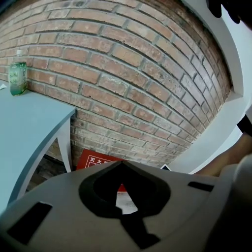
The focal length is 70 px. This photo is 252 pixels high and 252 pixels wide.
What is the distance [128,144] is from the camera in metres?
0.460

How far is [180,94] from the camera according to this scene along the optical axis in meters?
0.302

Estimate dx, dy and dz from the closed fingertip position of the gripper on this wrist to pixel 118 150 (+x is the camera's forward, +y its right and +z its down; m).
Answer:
(0.382, -0.055, 0.114)

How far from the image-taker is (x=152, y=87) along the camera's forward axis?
28.1 cm

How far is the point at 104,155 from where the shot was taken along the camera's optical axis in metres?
0.419

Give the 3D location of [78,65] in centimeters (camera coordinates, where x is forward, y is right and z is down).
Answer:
(20.2, -17.3, -22.9)

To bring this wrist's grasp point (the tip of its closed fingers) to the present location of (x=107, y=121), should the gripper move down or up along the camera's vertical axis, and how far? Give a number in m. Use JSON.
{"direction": "up", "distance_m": 0.078}

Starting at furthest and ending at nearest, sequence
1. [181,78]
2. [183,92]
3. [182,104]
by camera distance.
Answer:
[182,104], [183,92], [181,78]

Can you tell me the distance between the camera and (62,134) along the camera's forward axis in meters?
0.282

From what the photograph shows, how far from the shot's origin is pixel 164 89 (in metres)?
0.287

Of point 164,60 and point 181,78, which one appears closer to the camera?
point 164,60

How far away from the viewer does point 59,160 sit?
0.553 meters

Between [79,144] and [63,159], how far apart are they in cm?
18.0

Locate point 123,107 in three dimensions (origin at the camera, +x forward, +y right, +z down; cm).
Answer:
(32.3, -1.2, -8.0)

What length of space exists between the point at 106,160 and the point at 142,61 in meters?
0.508

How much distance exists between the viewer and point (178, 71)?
9.48 inches

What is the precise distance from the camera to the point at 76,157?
1.704 ft

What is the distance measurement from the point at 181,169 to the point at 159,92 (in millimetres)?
774

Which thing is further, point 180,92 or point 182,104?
point 182,104

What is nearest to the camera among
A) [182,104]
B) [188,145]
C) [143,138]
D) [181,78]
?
[181,78]

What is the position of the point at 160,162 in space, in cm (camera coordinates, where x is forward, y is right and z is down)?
(67.6, 35.7, 36.5)

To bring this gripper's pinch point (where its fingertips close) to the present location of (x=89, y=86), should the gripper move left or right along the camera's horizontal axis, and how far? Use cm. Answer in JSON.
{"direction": "left", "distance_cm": 14.6}

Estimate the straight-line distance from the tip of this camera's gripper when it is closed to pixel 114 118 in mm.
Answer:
262

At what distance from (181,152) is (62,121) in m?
0.929

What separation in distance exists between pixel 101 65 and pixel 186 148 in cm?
88.8

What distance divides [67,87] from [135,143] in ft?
1.522
